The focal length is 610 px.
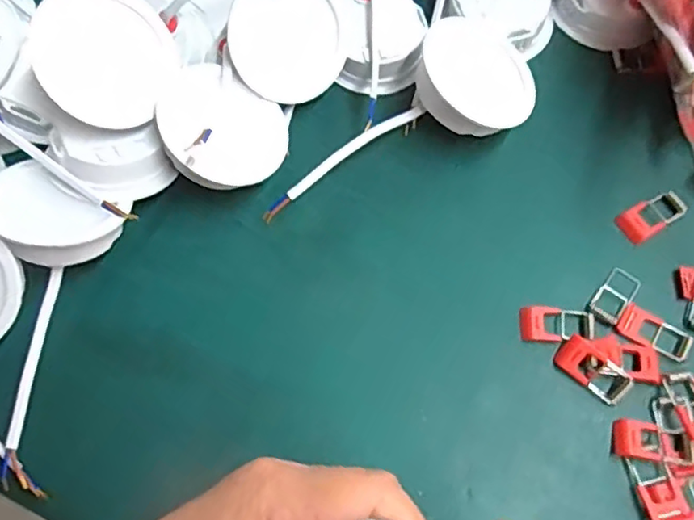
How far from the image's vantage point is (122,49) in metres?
0.31

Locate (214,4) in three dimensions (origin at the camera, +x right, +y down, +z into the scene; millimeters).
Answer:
(-79, -153, 364)

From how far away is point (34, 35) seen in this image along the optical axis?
0.30 meters

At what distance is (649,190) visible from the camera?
349 millimetres

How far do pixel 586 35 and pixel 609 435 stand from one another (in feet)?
0.81

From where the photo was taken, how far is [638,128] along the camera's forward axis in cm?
36.8

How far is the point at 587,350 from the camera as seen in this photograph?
307 mm

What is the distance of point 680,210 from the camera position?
0.34 meters

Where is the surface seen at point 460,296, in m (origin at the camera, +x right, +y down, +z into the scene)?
(0.061, 0.020, 0.327)

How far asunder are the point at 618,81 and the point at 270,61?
8.44 inches

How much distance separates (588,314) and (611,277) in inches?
1.06

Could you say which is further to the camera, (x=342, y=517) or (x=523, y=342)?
(x=523, y=342)

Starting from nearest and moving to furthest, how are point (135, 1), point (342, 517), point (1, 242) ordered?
point (342, 517)
point (1, 242)
point (135, 1)

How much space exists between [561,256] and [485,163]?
2.65 inches

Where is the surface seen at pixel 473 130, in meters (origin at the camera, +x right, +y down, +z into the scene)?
(0.070, -0.073, 0.342)

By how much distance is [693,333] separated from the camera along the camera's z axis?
0.32m

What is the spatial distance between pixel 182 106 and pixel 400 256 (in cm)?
14.2

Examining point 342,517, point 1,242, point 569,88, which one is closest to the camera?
point 342,517

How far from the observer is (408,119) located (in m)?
0.35

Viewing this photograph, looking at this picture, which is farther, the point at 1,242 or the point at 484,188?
the point at 484,188

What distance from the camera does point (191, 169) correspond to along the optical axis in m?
0.32

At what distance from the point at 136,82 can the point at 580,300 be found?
0.851ft

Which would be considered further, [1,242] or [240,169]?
[240,169]
